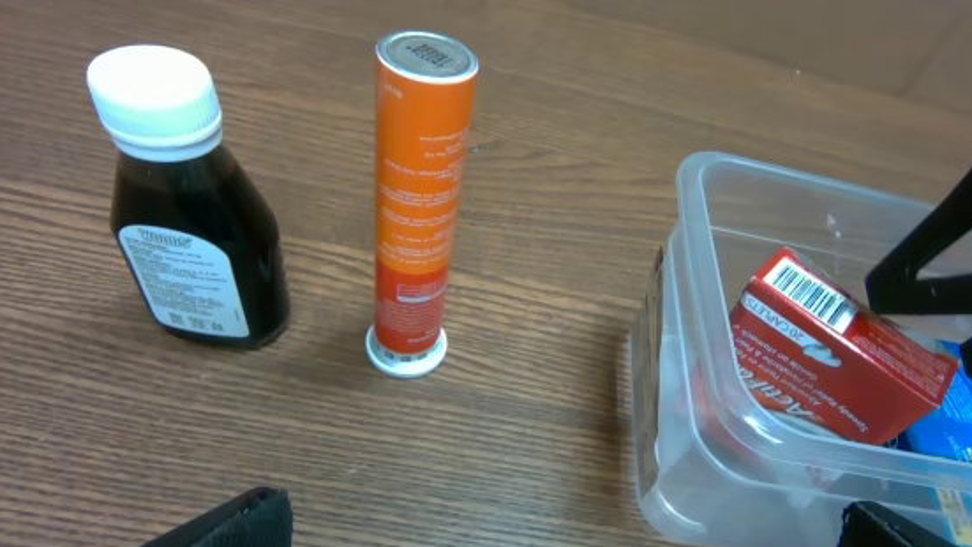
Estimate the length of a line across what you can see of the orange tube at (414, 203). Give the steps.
True span ≈ 2.5 cm
Edge pixels: (377, 203), (458, 205)
Span in pixels = √((458 − 377)² + (205 − 203)²) = 81 px
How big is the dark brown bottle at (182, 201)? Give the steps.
True span ≈ 11.0 cm
Edge pixels: (114, 50), (248, 346)
Span in pixels = √((248 − 114)² + (346 − 50)²) = 325 px
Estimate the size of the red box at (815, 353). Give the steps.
True span ≈ 6.9 cm
Edge pixels: (738, 301), (915, 421)
Span in pixels = √((915 − 738)² + (421 − 301)²) = 214 px
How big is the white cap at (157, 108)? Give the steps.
True span ≈ 3.5 cm
Edge pixels: (141, 44), (170, 160)
Span in pixels = √((170 − 141)² + (160 − 44)²) = 120 px
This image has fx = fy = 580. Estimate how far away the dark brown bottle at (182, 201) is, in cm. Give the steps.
Depth = focal length × true span / span in pixels = 580 × 11.0 / 325 = 19.6 cm
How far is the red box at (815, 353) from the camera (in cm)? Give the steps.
Depth = focal length × true span / span in pixels = 580 × 6.9 / 214 = 18.7 cm
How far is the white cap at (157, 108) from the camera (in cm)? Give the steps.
Depth = focal length × true span / span in pixels = 580 × 3.5 / 120 = 16.9 cm
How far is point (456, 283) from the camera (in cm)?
28.4
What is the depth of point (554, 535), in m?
0.217
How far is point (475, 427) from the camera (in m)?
0.237
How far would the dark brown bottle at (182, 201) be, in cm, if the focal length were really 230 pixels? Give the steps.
Depth = focal length × true span / span in pixels = 230 × 11.0 / 325 = 7.8 cm
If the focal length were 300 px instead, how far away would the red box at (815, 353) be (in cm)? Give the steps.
Depth = focal length × true span / span in pixels = 300 × 6.9 / 214 = 9.7 cm
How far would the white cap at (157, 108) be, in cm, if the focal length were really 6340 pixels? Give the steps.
Depth = focal length × true span / span in pixels = 6340 × 3.5 / 120 = 184.9 cm
